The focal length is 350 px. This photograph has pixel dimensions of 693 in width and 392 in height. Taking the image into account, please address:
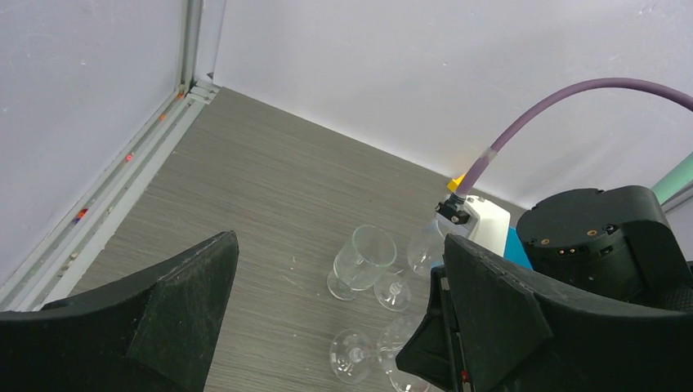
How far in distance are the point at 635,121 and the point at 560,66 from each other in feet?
0.774

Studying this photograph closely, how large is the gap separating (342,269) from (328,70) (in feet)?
1.440

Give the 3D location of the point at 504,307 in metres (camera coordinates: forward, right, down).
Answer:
(0.093, 0.042, 0.029)

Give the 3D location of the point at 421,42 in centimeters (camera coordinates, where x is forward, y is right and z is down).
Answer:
(68.1, 14.5, -30.0)

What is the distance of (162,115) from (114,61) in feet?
0.687

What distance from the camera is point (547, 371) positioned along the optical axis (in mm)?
73

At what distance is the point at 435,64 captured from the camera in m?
0.709

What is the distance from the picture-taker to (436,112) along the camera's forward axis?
783mm

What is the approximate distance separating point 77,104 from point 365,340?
1.623ft

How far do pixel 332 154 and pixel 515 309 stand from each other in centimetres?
68.2

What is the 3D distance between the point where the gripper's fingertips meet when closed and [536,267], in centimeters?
12.4

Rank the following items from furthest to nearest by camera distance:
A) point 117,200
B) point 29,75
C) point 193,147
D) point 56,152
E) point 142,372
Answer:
point 193,147
point 117,200
point 56,152
point 29,75
point 142,372

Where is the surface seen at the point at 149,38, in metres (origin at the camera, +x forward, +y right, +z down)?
(0.562, -0.317, -0.254)

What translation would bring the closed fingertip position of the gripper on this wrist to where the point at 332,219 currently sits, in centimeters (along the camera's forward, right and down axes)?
(48.6, -2.2, 2.2)

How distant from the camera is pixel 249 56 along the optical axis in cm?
72.6

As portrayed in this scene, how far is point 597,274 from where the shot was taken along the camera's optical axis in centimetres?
18.0

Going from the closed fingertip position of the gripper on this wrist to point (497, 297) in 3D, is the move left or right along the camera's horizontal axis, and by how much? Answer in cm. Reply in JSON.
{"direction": "right", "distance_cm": 4.5}

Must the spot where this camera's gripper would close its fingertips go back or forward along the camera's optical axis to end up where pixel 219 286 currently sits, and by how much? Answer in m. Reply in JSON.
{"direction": "back", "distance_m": 0.023}

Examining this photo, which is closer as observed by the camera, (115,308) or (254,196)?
(115,308)

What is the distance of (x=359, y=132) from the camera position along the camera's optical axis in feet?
2.729

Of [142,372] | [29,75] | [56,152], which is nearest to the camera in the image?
[142,372]

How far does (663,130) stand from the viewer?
0.770 metres

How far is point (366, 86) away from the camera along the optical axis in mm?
752

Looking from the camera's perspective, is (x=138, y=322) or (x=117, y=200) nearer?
(x=138, y=322)

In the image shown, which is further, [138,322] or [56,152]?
[56,152]

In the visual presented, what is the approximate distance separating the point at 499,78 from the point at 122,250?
28.72 inches

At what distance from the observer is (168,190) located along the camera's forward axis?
54.2cm
